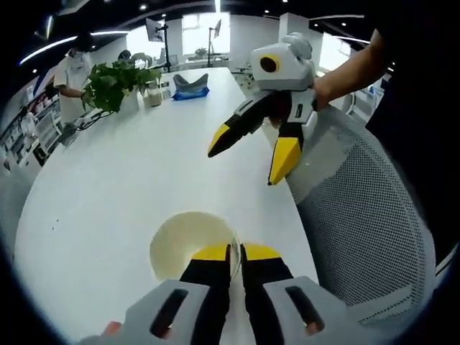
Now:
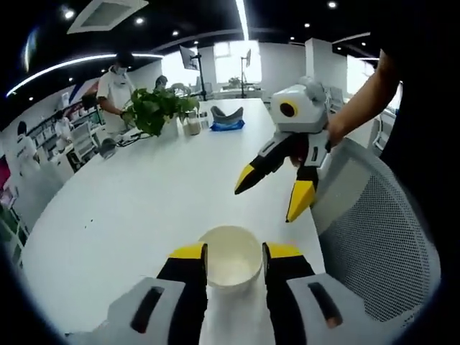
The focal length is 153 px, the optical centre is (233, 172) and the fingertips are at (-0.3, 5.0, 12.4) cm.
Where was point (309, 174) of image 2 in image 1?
[293, 131]
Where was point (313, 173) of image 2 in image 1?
[297, 130]
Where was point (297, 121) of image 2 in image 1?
[279, 77]
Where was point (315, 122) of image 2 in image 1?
[301, 79]
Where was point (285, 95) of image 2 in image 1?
[266, 50]
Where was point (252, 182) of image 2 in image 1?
[228, 144]
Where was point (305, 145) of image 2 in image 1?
[288, 104]
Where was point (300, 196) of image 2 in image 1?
[284, 154]
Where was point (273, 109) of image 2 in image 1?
[252, 65]
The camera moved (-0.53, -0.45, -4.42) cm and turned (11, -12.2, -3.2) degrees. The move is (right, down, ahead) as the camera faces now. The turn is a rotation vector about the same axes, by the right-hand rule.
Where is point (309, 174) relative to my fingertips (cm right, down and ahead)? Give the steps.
Same point in image 1: (293, 131)
Lens distortion: too large to triangulate
Estimated depth ≈ 16.2 cm
Right of the camera ≈ 8.8 cm
Down from the camera ≈ 0.2 cm
Offset = (right, down, depth) - fingertips = (8.8, 0.2, 16.2) - (-0.3, 5.0, 12.4) = (9.1, -4.8, 3.8) cm
Would the fingertips close on that exact spot? no
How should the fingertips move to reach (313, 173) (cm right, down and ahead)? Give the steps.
Same point in image 1: (297, 130)
Lens distortion: too large to triangulate
Estimated depth ≈ 16.0 cm
Right of the camera ≈ 9.2 cm
Down from the camera ≈ 0.2 cm
Offset = (right, down, depth) - fingertips = (9.2, 0.2, 16.0) - (-0.3, 5.0, 12.4) = (9.5, -4.8, 3.6) cm
Would the fingertips close on that exact spot? no
